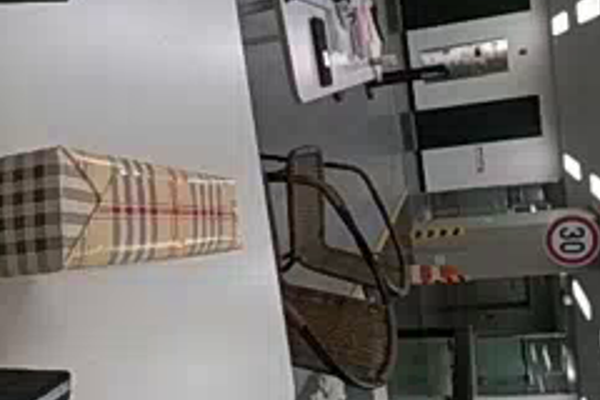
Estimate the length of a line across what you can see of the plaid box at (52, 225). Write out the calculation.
True size ≈ 3.1 cm
Edges: (44, 147), (58, 272)
Size in the image = √((58 − 44)² + (272 − 147)²) = 126 px
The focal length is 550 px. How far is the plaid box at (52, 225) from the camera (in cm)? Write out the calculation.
Depth = focal length × true size / size in the image = 550 × 3.1 / 126 = 13.5 cm
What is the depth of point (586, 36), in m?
6.93
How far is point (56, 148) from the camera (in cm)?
13.3
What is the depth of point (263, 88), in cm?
300.4
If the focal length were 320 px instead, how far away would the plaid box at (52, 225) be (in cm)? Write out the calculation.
Depth = focal length × true size / size in the image = 320 × 3.1 / 126 = 7.9 cm
